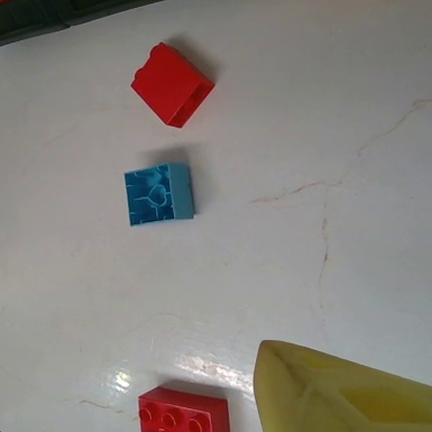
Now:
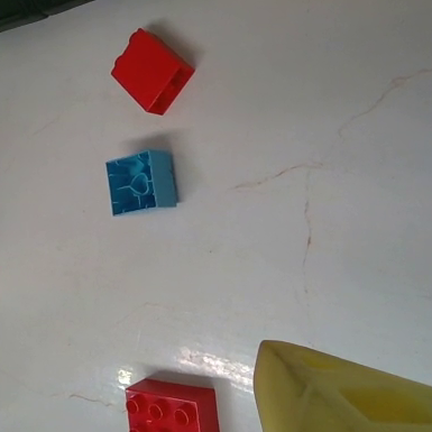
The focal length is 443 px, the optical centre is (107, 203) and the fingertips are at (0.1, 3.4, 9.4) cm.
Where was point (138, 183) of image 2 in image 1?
[155, 194]
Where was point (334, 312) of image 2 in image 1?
[350, 328]
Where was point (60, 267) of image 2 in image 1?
[73, 274]
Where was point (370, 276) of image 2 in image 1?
[386, 294]
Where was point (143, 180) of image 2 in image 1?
[160, 191]
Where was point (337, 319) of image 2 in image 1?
[352, 335]
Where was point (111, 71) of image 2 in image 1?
[131, 83]
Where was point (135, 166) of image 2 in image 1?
[152, 177]
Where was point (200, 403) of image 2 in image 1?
[213, 413]
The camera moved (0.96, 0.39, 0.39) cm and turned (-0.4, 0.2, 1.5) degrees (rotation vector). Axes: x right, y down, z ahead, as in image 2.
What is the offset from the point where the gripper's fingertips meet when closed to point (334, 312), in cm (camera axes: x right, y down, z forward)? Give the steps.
Match in image 1: (350, 328)
Lens distortion: small
Without the rotation = (350, 328) rotated by (0.4, -0.2, -1.5) degrees = (351, 318)
Shift in x = 351 - 334 = 17 px
Pixels from centre = 351 - 107 = 244 px
Depth = (focal length * move right - pixels from centre * move ahead) / shift = (443 * 0.96 - 244 * 0.39) / 17 = (425.28 - 95.16) / 17 = 330.12 / 17 = 19.4 cm
Right of the camera: about 10.1 cm
Down from the camera: about 4.8 cm
From the fingertips = (right, down, depth) - fingertips = (10.1, 4.8, 19.4) - (0.1, 3.4, 9.4) = (10.0, 1.4, 10.0) cm
Would the fingertips close on that exact spot? no
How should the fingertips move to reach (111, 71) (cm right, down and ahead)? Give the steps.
Match in image 1: (131, 83)
Lens distortion: small
Without the rotation = (131, 83) rotated by (0.4, -0.2, -1.5) degrees = (126, 79)
Shift in x = 126 - 111 = 15 px
Pixels from centre = 126 - 107 = 19 px
Depth = (focal length * move right - pixels from centre * move ahead) / shift = (443 * 0.96 - 19 * 0.39) / 15 = (425.28 - 7.41) / 15 = 417.87 / 15 = 27.9 cm
Right of the camera = (x - centre x) * depth / focal length = (111 - 107) * 27.9 / 443 = 0.3 cm
Down from the camera = (y - centre y) * depth / focal length = (71 - 203) * 27.9 / 443 = -8.3 cm
From the fingertips = (right, down, depth) - fingertips = (0.3, -8.3, 27.9) - (0.1, 3.4, 9.4) = (0.2, -11.7, 18.5) cm
Would the fingertips close on that exact spot? no
